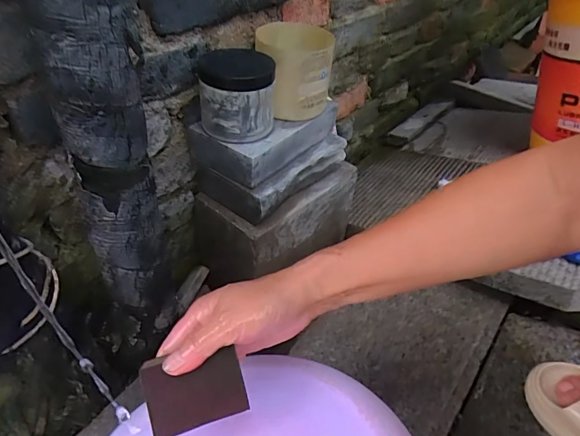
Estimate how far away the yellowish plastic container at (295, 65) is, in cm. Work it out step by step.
Edges: (293, 22), (293, 121)
Real size ≈ 13.2 cm
Size in pixels = 121 − 22 = 99 px
Focal length ≈ 410 px
Depth = focal length × real size ÷ size in pixels = 410 × 13.2 ÷ 99 = 54.7 cm
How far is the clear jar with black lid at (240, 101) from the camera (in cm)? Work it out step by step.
Edges: (235, 48), (235, 143)
Real size ≈ 11.7 cm
Size in pixels = 143 − 48 = 95 px
Depth = focal length × real size ÷ size in pixels = 410 × 11.7 ÷ 95 = 50.5 cm
